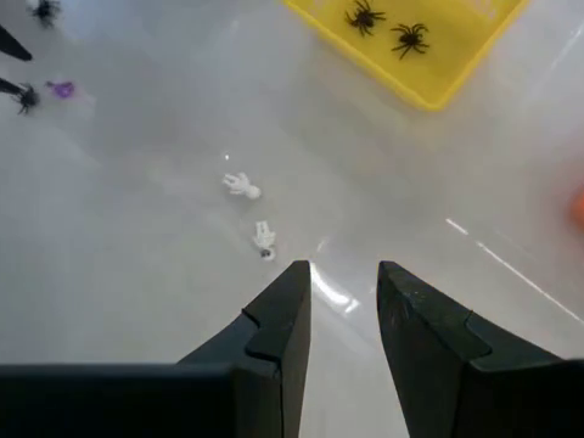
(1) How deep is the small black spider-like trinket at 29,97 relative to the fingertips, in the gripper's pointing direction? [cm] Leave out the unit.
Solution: 31.9
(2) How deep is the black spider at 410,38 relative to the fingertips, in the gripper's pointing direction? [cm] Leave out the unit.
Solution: 26.6
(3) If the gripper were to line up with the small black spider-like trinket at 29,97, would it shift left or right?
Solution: left
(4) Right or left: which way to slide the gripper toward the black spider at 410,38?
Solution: right
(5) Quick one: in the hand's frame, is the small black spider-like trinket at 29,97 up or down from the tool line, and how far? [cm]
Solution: up: 3.0
